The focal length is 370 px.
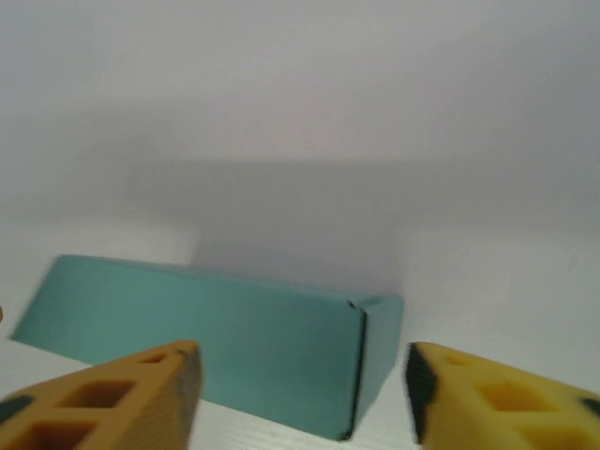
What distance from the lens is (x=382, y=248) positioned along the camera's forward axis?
220 mm

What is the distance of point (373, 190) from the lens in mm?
227

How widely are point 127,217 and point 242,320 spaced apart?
0.206 m

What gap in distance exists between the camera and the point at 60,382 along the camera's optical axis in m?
0.071

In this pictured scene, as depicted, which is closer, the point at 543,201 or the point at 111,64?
the point at 543,201

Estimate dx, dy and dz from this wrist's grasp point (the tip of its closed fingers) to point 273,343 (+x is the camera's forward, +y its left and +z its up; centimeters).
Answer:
(3.3, 1.1, -0.6)

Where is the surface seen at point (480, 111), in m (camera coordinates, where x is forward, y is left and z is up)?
(0.211, -0.104, 0.066)

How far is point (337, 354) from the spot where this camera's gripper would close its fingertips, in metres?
0.029

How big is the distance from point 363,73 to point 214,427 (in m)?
0.255

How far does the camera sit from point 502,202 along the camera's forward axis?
0.201 m

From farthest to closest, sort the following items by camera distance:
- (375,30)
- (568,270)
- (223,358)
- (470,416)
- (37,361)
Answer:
(37,361) > (375,30) > (568,270) > (223,358) > (470,416)

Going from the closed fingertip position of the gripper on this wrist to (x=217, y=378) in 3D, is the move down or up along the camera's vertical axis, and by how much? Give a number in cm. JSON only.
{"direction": "down", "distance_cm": 2.0}

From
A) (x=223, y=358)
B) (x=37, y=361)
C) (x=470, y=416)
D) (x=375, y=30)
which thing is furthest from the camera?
(x=37, y=361)

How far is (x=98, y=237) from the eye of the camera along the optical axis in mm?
303

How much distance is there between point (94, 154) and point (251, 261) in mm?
185

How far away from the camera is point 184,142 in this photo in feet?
0.935

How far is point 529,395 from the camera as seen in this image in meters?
0.068

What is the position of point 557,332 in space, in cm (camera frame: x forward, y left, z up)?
(18.3, -12.9, -5.5)

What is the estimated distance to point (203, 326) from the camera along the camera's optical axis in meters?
0.138

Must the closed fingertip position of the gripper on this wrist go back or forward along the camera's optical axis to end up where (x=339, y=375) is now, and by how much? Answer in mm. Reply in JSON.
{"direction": "forward", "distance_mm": 24}

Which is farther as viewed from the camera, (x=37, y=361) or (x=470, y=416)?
(x=37, y=361)

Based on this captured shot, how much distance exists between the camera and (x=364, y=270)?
222 mm

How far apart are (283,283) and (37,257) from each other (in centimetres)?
24.3

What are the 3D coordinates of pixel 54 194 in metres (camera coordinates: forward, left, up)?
(0.329, 0.225, 0.027)

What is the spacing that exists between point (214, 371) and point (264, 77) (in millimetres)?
210

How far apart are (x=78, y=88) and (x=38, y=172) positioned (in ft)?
0.287

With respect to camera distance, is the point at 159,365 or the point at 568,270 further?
the point at 568,270
